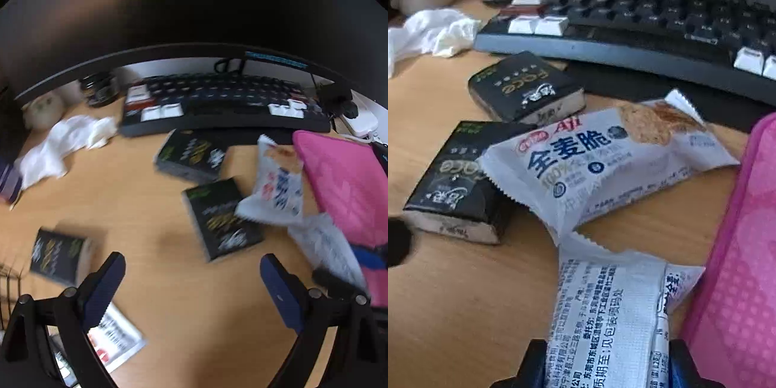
the desk @ (438, 332) distance to camera ... 13.9 cm.
real distance the point at (521, 315) to the point at (437, 304) ... 3.9 cm.
the point at (719, 225) ↔ the desk @ (438, 332) distance ... 13.1 cm.
distance camera to the point at (719, 225) ... 15.8 cm.
the point at (661, 146) range from camera ... 15.1 cm.
the point at (460, 187) depth value ... 15.9 cm.
